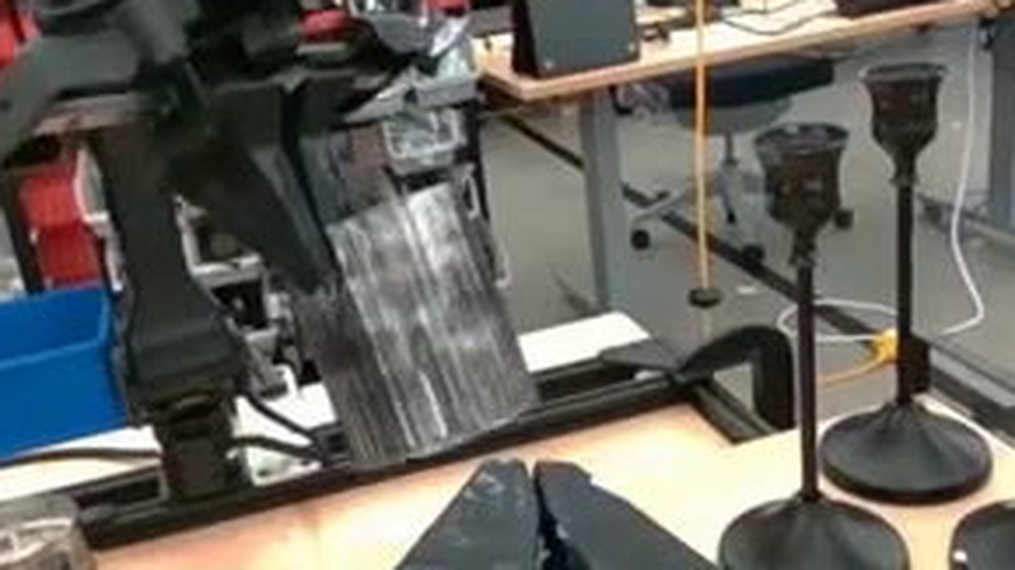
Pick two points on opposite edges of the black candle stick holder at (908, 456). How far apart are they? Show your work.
Physical size ~ 17.2 cm
Opposite edges: (908, 64), (908, 501)
Apparent size = 501 - 64 = 437 px
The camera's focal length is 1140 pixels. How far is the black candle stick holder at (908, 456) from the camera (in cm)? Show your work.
Distance = focal length * physical size / apparent size = 1140 * 17.2 / 437 = 44.9 cm
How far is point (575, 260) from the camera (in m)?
3.408
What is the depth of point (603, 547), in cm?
8.6
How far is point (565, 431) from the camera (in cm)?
84.7
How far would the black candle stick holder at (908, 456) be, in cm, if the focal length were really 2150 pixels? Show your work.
Distance = focal length * physical size / apparent size = 2150 * 17.2 / 437 = 84.6 cm
